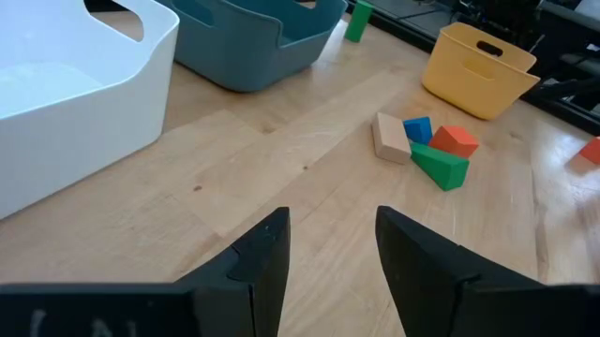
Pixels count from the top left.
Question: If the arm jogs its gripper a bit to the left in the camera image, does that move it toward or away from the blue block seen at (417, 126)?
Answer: away from

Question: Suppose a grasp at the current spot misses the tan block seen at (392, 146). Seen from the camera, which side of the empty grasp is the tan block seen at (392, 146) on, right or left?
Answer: right

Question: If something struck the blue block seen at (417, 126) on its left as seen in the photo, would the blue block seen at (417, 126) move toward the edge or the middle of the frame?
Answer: the edge

